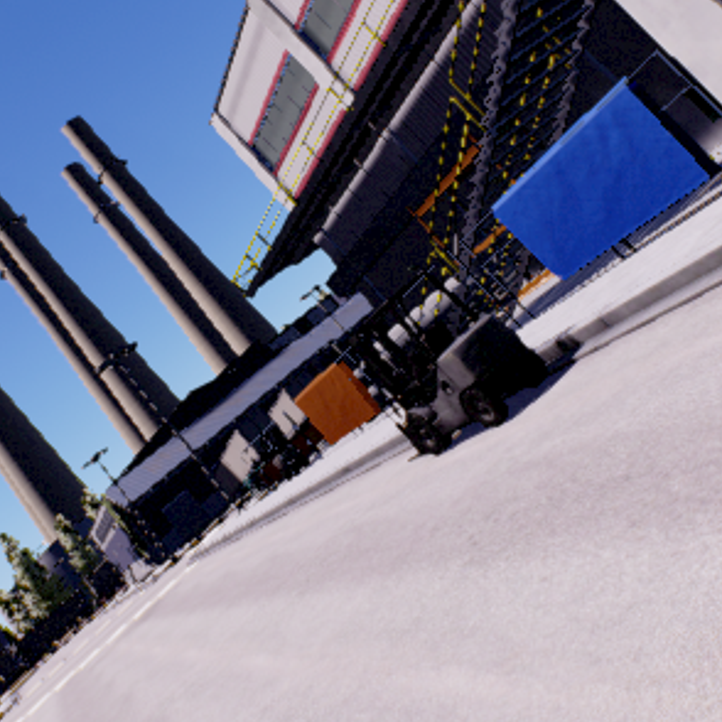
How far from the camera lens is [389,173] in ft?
97.4

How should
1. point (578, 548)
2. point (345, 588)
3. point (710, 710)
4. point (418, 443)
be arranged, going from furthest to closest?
point (418, 443), point (345, 588), point (578, 548), point (710, 710)

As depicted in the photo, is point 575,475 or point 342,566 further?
point 342,566

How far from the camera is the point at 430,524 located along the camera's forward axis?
8873mm

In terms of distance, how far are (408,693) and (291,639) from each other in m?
4.05

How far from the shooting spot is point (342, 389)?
23658 millimetres

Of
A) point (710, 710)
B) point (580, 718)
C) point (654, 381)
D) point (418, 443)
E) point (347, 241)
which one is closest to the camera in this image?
point (710, 710)

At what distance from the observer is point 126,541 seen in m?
75.2

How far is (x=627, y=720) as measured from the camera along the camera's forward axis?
346cm

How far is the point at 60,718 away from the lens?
21.4 meters

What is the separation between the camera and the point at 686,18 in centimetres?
1051

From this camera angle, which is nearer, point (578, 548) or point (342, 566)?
point (578, 548)

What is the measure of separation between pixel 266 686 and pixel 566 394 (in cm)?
453

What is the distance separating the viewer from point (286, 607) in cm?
1096

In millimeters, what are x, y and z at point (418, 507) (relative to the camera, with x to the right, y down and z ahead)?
(650, 1746, 10147)

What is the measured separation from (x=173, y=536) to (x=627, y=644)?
69.9 metres

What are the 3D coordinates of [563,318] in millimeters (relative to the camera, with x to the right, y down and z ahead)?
(3133, -759, 12875)

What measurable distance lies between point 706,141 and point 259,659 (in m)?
17.4

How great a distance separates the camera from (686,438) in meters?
5.56

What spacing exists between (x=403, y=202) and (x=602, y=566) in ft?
79.2

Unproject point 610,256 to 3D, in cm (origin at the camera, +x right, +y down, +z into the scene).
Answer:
(512, -229, 1697)

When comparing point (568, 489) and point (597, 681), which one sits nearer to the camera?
point (597, 681)

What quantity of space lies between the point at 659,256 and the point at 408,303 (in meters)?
23.3
